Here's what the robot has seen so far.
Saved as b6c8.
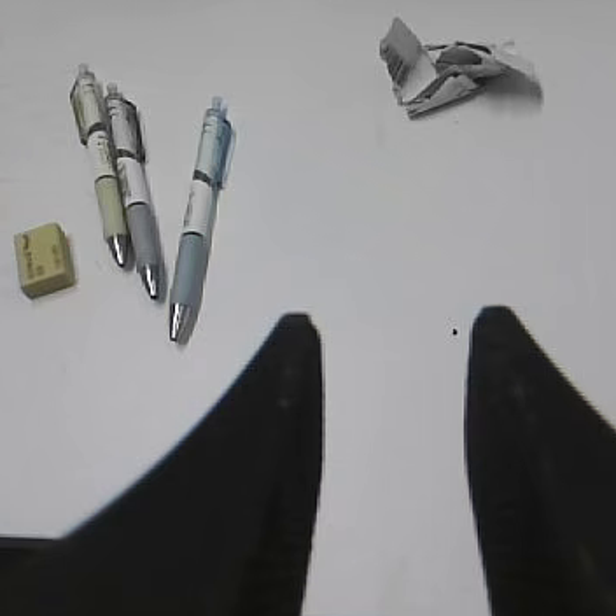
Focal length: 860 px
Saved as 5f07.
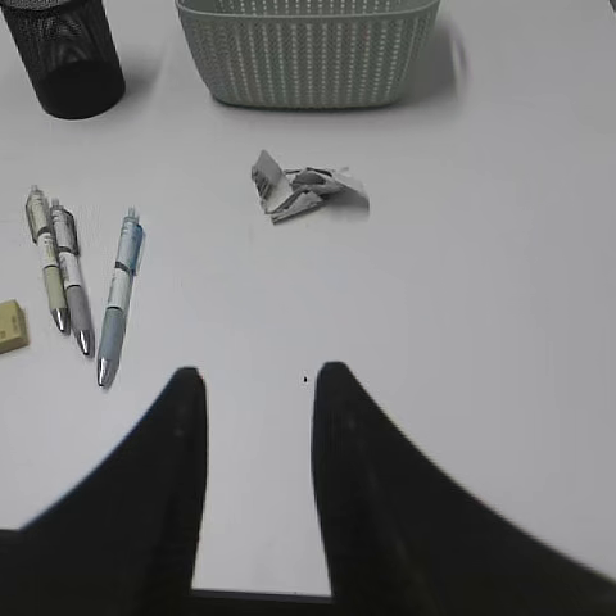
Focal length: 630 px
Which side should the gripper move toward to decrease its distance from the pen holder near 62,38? left
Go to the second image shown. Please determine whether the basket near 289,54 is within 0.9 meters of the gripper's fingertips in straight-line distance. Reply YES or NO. YES
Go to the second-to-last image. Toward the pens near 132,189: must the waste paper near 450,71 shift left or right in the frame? left
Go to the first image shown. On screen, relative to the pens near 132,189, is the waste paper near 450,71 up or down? up
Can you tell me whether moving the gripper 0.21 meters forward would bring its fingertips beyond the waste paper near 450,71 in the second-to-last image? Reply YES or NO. NO
